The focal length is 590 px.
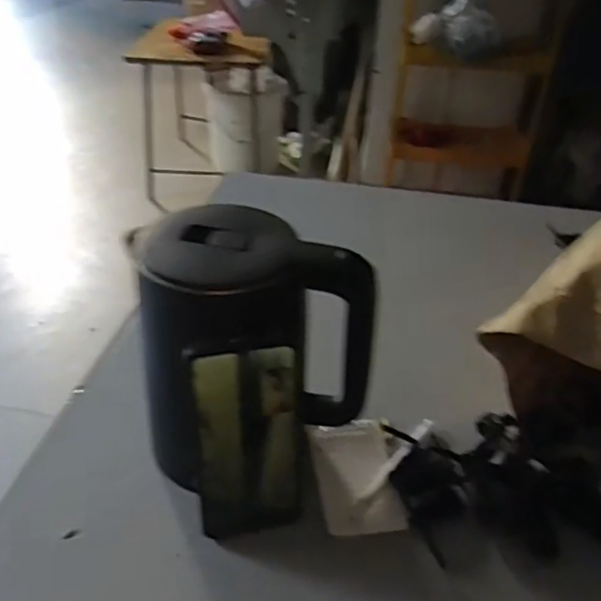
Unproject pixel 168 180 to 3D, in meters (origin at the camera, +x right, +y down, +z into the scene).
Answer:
(-0.502, -0.455, 2.237)

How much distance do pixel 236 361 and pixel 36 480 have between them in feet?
0.774

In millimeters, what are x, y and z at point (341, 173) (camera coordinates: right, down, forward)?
(166, -512, 2384)

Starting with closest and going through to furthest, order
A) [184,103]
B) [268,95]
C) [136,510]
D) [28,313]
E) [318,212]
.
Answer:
[136,510], [318,212], [28,313], [268,95], [184,103]

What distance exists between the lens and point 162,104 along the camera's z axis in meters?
2.683

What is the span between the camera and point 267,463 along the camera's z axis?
44.9 centimetres

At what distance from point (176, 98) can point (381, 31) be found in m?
1.128

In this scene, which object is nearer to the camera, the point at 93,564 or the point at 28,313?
the point at 93,564

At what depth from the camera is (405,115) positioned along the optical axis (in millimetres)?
1774

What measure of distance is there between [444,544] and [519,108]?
1.660 metres

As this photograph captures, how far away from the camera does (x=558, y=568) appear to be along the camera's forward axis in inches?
17.76

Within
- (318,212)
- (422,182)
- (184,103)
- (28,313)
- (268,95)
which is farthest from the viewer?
(184,103)

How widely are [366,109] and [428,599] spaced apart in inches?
75.37

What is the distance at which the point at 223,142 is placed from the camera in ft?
7.822

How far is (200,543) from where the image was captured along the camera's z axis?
46.7 cm

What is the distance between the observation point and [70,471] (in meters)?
0.516

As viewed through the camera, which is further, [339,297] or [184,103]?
[184,103]

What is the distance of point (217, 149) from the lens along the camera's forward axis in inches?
96.32

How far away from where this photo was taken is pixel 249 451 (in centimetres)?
43.9

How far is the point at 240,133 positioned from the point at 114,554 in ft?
6.599

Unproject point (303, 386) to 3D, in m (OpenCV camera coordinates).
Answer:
(0.003, 0.074, 0.506)

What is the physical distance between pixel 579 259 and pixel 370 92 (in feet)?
5.481

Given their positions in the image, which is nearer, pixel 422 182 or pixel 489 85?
pixel 489 85
